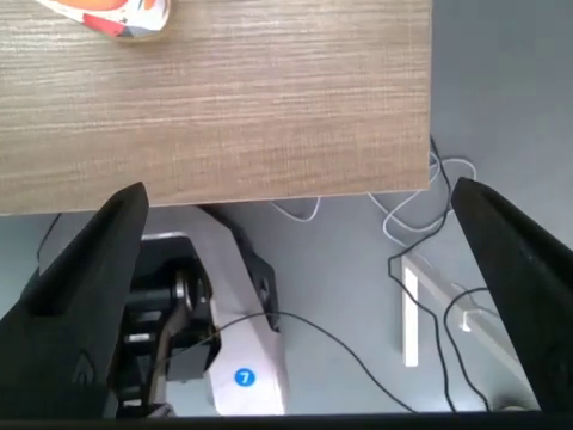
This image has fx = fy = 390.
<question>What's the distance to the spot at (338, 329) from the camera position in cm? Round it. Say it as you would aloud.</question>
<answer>One hundred ten centimetres.</answer>
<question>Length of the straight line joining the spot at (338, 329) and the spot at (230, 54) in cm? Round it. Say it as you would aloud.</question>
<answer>Ninety-four centimetres.</answer>
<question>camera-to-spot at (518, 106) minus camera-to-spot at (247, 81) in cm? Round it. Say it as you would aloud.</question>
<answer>Seventy-three centimetres.</answer>
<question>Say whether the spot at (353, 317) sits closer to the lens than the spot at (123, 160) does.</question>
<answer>Nope.</answer>
